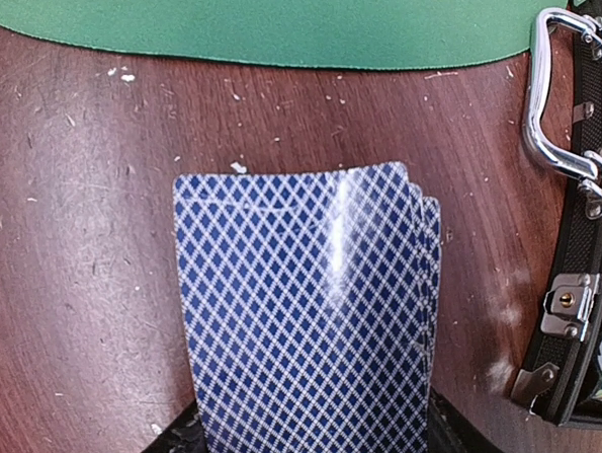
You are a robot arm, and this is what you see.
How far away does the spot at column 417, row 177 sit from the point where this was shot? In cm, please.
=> Around 11.5 cm
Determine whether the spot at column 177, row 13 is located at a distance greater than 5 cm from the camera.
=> Yes
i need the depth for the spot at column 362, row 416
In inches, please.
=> Around 3.0 in
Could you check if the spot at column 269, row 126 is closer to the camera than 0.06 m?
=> No
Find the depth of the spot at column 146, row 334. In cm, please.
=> Around 9.4 cm
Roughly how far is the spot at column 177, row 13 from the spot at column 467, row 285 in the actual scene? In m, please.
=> Around 0.144 m
